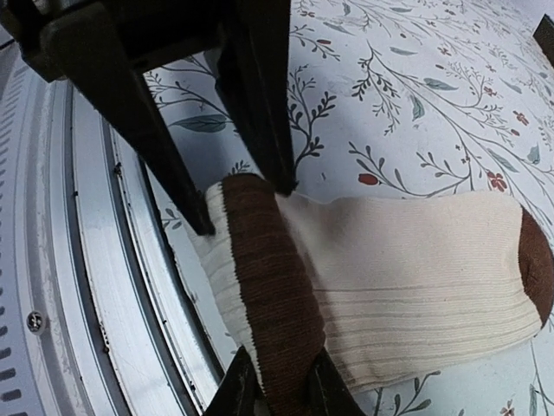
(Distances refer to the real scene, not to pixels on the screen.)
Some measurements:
**Please compute the straight-line distance between the spot at 518,190 and the spot at 308,146.**
Around 0.141 metres

**Is the spot at 336,292 more remote from the camera than the spot at 392,97?**
No

**Looking at this photo, would you say the spot at 273,377 is nearer to the camera than the spot at 323,89?**
Yes

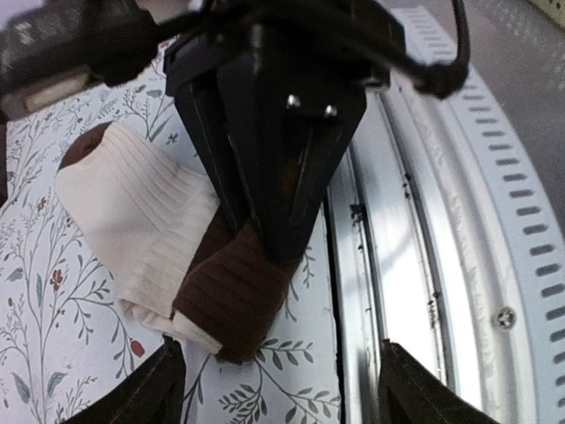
**Please compute the straight-line distance between the spot at 131,382 and the spot at 489,383.**
Around 0.135 metres

**Is the spot at 222,321 more remote from the camera than the spot at 109,334?**
No

**Looking at this photo, would you say the spot at 512,355 is nearer to the camera than the spot at 131,382?**
No

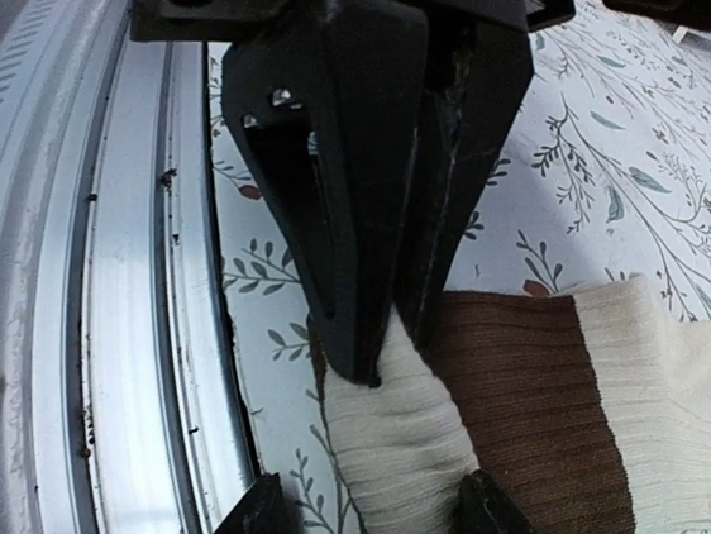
**Please compute the straight-line distance between the spot at 51,491 and the spot at 448,114.**
Around 0.132 metres

**Is the spot at 75,217 more remote from the camera than the spot at 175,418?**
Yes

**Looking at this photo, would you say the spot at 152,263 is nearer to the camera than the spot at 448,114?**
No

